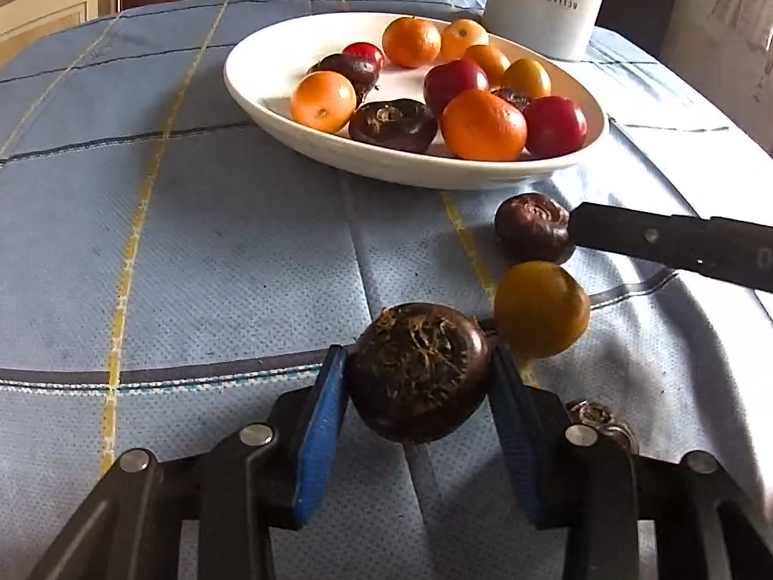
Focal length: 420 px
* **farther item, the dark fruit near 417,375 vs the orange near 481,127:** orange
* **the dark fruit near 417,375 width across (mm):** 38
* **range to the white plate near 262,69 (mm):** 251
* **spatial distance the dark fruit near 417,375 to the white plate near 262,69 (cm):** 23.9
